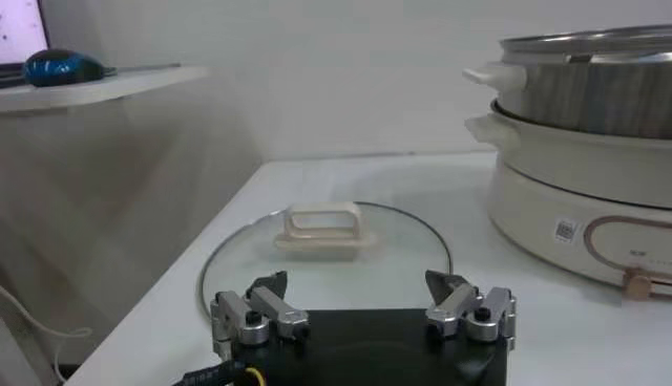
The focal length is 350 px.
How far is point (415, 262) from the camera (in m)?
0.385
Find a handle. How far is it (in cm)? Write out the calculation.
Pixel: (500, 76)
Opposite edges: (465, 77), (526, 77)
Span in the image = 526 − 465 = 61 px
Real span ≈ 6.0 cm
Depth = focal length × real span / span in the image = 350 × 6.0 / 61 = 34.4 cm
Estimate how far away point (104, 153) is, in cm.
75.9
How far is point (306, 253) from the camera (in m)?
0.415
